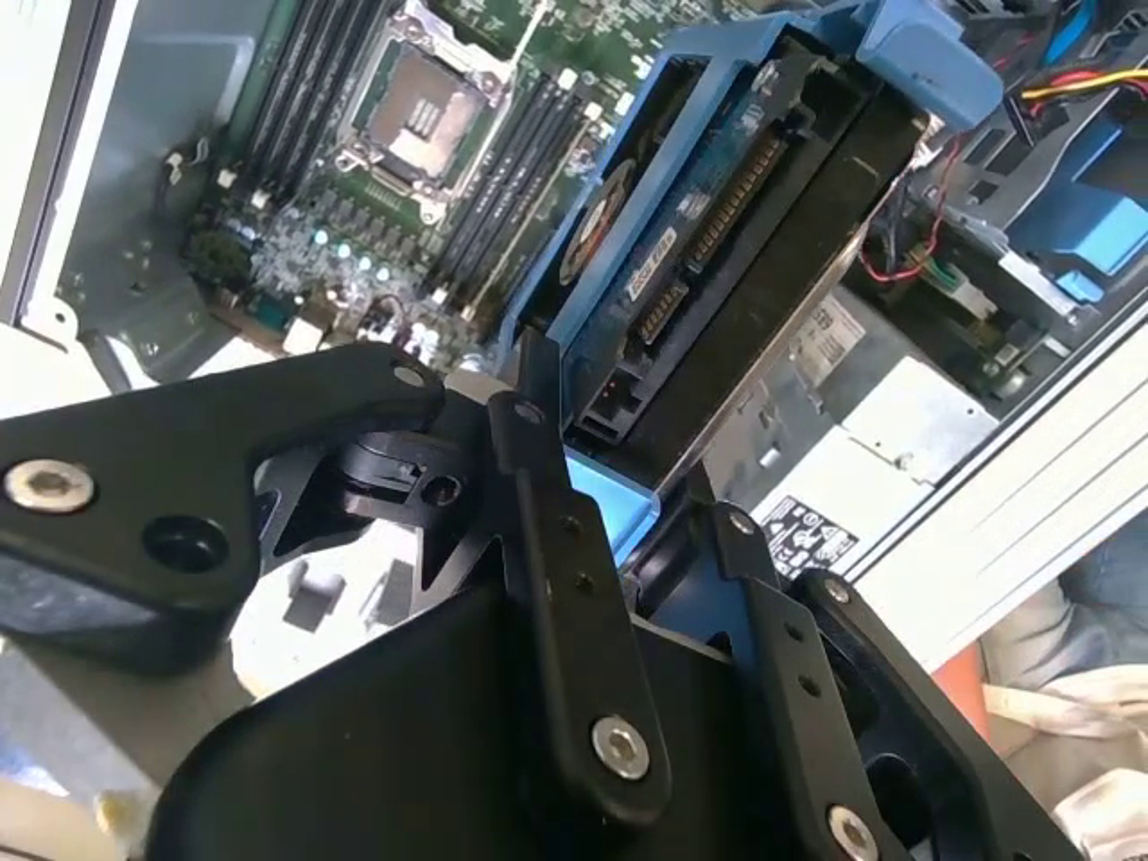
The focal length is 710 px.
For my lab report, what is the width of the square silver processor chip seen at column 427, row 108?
It's about 49 mm across.

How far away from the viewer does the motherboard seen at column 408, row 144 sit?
The motherboard seen at column 408, row 144 sits about 406 mm away.

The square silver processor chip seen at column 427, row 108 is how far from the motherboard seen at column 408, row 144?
Approximately 23 mm.

